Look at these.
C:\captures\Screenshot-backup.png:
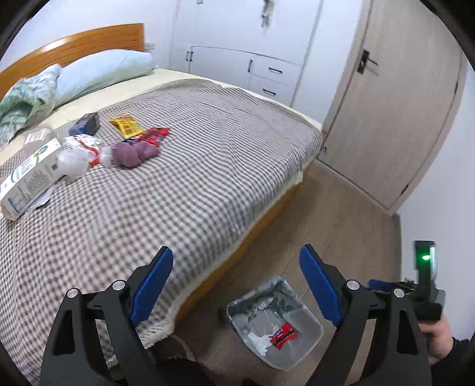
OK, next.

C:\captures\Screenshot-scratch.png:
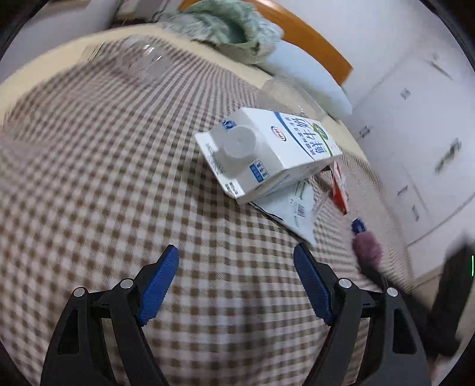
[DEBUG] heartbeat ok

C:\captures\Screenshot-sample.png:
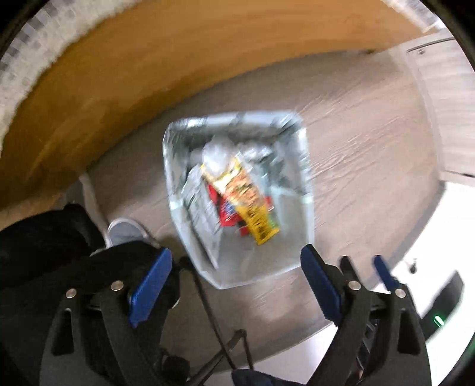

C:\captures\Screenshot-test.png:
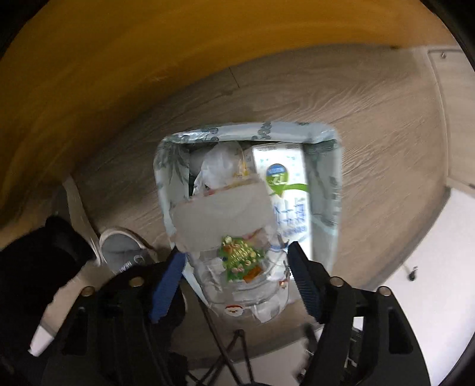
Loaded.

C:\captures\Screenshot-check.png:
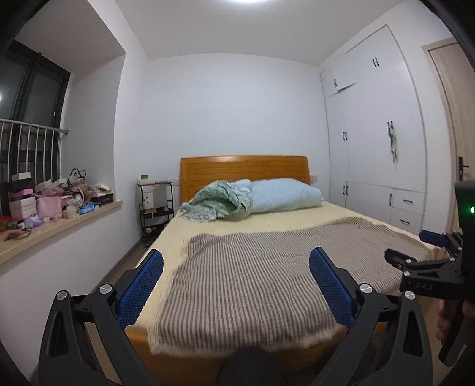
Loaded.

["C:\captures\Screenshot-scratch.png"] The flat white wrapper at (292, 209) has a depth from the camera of 0.203 meters.
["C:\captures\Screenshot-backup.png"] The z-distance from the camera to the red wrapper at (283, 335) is 0.481 meters.
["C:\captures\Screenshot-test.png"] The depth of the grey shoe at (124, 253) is 0.338 meters.
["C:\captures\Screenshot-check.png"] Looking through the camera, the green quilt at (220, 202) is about 1.497 meters away.
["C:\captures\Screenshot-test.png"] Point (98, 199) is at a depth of 0.325 meters.
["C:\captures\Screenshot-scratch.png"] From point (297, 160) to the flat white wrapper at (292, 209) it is 0.085 meters.
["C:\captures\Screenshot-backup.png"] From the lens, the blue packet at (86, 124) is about 0.375 meters away.
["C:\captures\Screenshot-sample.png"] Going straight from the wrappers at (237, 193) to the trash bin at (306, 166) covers 0.144 meters.
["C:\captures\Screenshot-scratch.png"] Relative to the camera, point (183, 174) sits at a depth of 0.152 meters.
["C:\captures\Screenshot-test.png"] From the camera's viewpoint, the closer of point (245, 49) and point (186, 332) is point (245, 49).
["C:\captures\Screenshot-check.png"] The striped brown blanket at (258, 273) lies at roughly 0.668 meters from the camera.
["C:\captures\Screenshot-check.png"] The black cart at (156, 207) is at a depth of 2.064 meters.
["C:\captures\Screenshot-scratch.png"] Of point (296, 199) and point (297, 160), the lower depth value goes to point (297, 160).
